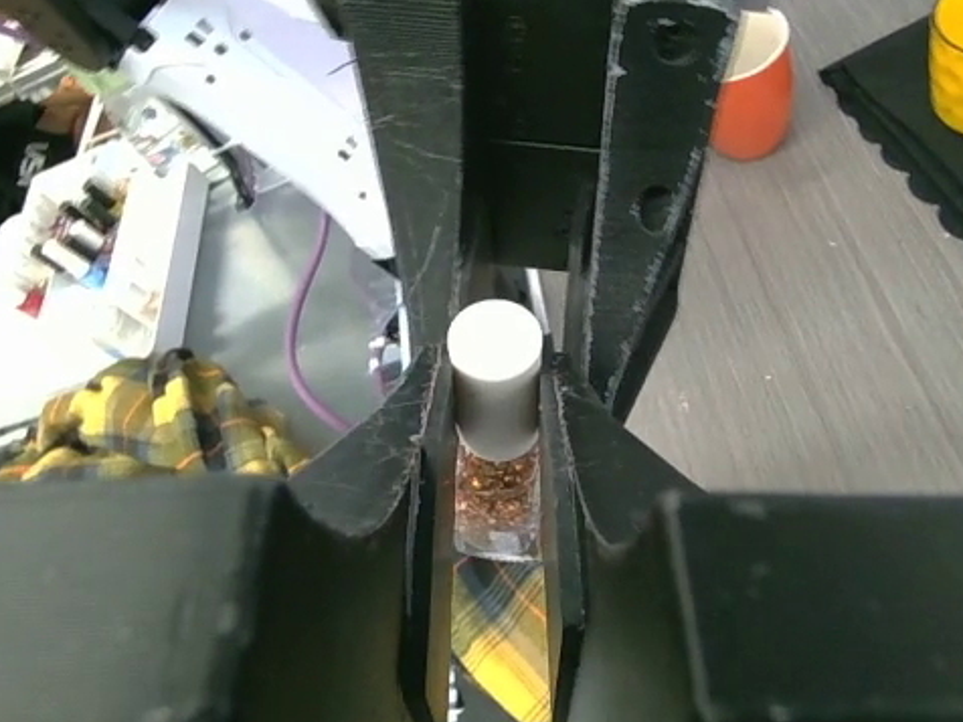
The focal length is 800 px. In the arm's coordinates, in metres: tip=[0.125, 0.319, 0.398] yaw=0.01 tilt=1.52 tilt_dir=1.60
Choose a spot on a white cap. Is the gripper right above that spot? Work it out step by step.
White cap: at (496, 336)
Going straight down, the gripper lands at: (754, 688)
Offset right in the image ≈ 0.006 m (as if seen from straight overhead; perspective puts the point's pixel left of the landing spot)
Offset up in the image ≈ -0.005 m (as if seen from straight overhead; perspective puts the point's pixel above the landing spot)
Image right, in the arm's axes = (cos(yaw), sin(yaw)) = (cos(0.01), sin(0.01)) = (1.000, 0.010)
Image up, in the arm's axes = (-sin(yaw), cos(yaw)) = (-0.010, 1.000)
Move = offset right × image right + offset up × image up = 0.006 × (1.000, 0.010) + (-0.005) × (-0.010, 1.000) = (0.006, -0.005) m
New position = tip + move = (0.125, 0.319) + (0.006, -0.005) = (0.131, 0.314) m
Distance to move = √(0.006² + (-0.005)²) = 0.008 m
Lined up (within 0.02 m)? 0.008 < 0.02, so yes
